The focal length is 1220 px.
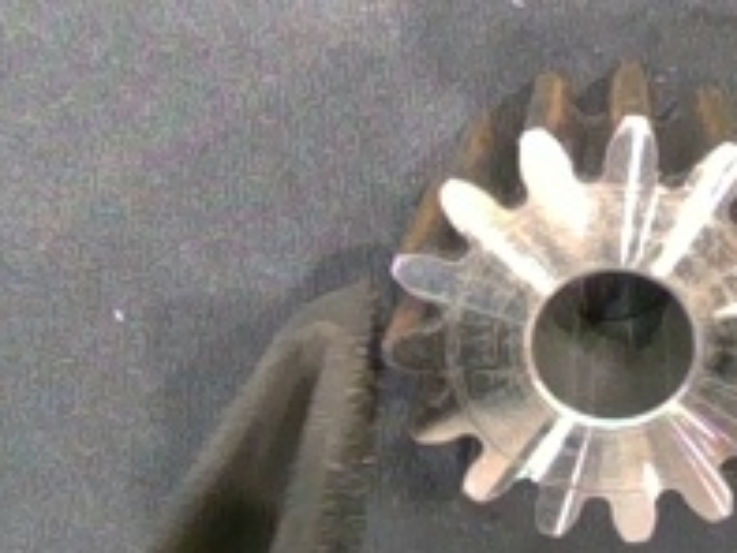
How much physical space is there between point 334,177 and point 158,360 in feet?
0.104

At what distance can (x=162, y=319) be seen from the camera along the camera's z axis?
14.4 centimetres

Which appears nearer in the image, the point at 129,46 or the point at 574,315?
the point at 574,315

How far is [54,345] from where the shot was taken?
148 millimetres

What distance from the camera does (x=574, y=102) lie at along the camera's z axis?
0.124 metres

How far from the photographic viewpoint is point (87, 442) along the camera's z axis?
152 mm

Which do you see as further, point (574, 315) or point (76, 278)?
point (76, 278)

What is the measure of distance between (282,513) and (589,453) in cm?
3.1

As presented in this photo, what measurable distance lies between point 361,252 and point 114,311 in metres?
0.030

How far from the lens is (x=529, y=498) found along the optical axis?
5.67 inches

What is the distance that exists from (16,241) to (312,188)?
35mm

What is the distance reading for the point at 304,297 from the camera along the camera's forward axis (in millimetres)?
140

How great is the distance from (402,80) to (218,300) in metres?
0.034

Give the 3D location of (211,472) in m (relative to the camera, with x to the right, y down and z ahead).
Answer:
(-0.012, 0.015, 0.094)

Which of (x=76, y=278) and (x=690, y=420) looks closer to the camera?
(x=690, y=420)

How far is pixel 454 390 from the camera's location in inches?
4.49

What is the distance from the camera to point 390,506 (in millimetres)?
148

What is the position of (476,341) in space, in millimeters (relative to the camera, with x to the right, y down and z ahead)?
(10, 6, 111)

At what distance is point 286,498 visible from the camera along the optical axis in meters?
0.094

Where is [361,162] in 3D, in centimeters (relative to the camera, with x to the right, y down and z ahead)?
(0.0, -1.2, 13.3)
